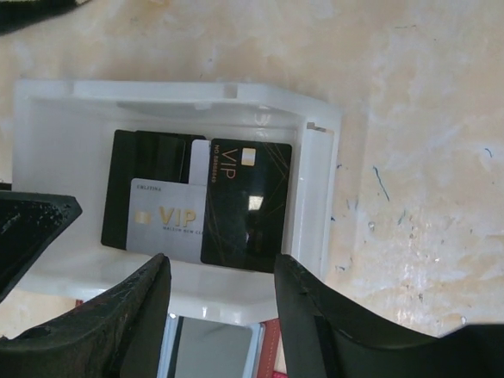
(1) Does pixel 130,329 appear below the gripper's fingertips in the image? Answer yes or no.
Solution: yes
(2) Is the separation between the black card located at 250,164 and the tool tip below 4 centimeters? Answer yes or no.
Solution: no
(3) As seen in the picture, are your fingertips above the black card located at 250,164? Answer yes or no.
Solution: no
